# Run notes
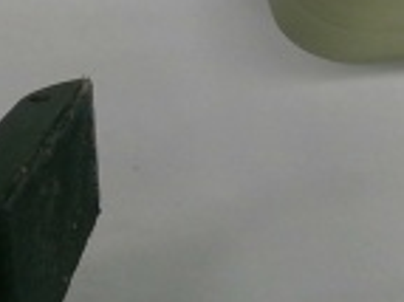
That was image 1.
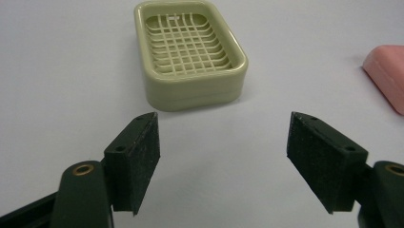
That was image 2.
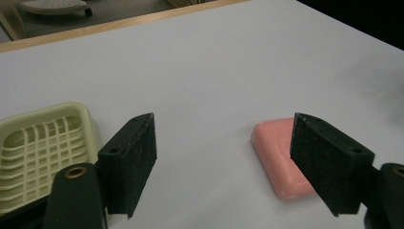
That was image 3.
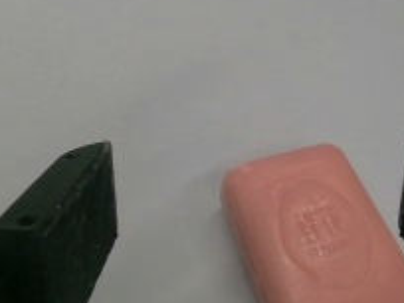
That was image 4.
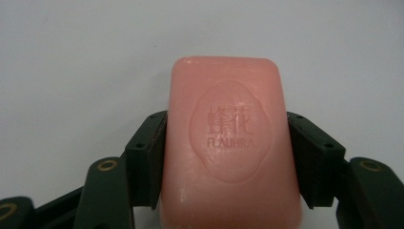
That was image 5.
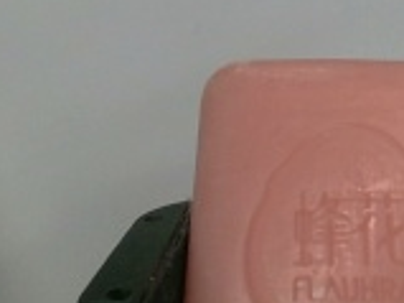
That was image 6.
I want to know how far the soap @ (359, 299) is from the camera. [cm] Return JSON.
{"value_cm": 6.9}

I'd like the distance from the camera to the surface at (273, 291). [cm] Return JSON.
{"value_cm": 7.1}

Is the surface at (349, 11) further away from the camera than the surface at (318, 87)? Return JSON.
{"value": true}

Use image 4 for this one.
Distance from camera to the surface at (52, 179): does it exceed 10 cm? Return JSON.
{"value": false}

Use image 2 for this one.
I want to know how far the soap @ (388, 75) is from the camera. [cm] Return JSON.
{"value_cm": 19.7}

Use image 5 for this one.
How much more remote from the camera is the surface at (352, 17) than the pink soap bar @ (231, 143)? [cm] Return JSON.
{"value_cm": 7.6}

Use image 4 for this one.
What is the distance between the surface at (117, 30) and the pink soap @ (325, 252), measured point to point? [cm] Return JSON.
{"value_cm": 17.5}

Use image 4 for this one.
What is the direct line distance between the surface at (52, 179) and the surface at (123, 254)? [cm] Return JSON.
{"value_cm": 10.0}

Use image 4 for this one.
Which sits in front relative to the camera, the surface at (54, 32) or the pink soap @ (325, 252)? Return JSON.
{"value": "pink soap @ (325, 252)"}

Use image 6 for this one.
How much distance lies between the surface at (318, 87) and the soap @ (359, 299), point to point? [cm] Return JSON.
{"value_cm": 3.3}

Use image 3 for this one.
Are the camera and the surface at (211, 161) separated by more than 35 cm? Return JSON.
{"value": false}

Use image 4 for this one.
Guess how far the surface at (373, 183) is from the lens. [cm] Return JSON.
{"value_cm": 19.8}

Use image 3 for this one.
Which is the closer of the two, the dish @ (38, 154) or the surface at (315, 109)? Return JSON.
{"value": "dish @ (38, 154)"}

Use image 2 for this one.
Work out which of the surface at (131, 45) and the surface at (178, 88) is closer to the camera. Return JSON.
{"value": "surface at (178, 88)"}

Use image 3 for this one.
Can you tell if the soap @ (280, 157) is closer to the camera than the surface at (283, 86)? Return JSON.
{"value": true}

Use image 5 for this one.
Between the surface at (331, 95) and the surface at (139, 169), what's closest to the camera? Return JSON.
{"value": "surface at (139, 169)"}

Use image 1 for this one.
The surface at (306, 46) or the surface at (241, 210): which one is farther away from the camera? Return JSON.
{"value": "surface at (306, 46)"}

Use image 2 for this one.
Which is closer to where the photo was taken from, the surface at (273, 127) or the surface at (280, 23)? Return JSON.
{"value": "surface at (273, 127)"}

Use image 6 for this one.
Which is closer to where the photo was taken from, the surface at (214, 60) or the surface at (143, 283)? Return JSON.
{"value": "surface at (143, 283)"}

